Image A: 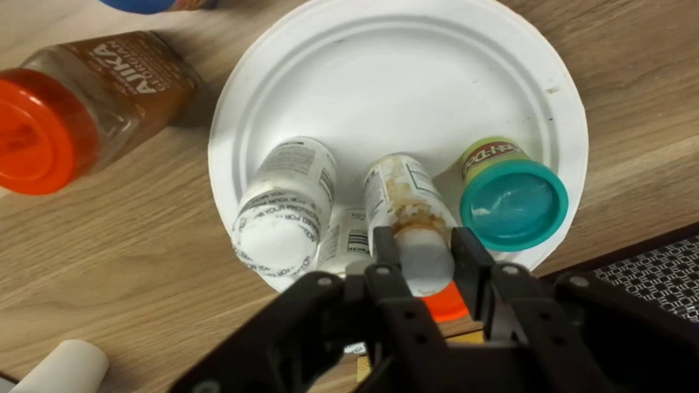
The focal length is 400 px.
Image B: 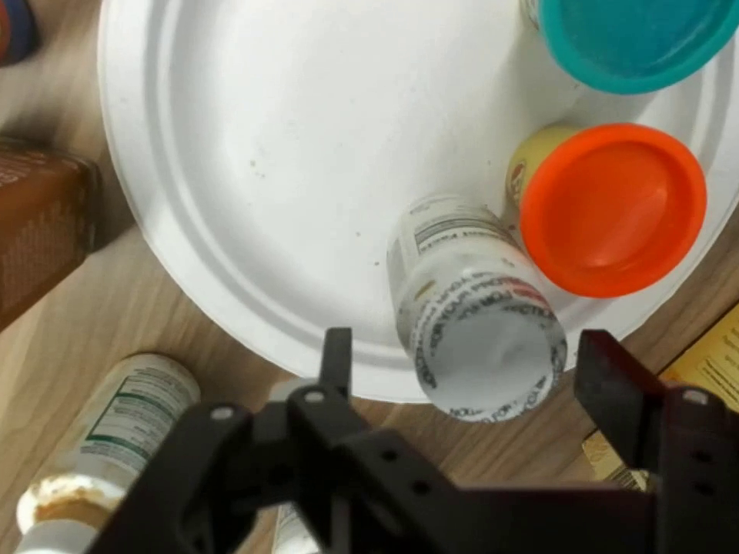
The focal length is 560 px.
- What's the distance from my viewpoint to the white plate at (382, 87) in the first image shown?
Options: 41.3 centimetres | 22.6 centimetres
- 22.6 centimetres
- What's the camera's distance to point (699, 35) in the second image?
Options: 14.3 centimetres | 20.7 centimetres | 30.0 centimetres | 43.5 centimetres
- 14.3 centimetres
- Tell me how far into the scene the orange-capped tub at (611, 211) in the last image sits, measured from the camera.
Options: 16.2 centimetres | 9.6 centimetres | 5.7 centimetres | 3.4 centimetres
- 16.2 centimetres
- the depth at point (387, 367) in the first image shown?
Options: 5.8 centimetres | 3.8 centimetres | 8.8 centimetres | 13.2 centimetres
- 8.8 centimetres
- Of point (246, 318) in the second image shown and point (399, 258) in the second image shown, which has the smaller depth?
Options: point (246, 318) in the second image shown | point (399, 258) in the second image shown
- point (399, 258) in the second image shown
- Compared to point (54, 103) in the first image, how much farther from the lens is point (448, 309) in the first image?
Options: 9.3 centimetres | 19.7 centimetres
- 9.3 centimetres
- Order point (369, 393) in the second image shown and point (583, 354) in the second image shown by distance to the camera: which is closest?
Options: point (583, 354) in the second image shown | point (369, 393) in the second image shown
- point (583, 354) in the second image shown
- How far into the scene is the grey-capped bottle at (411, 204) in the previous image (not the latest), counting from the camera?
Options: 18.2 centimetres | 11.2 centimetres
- 18.2 centimetres
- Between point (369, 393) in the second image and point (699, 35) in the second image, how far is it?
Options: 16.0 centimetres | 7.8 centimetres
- 16.0 centimetres
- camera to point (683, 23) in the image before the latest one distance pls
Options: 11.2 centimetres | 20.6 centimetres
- 20.6 centimetres
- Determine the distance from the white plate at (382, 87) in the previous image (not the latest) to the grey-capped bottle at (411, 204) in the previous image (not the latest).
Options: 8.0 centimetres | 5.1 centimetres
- 8.0 centimetres
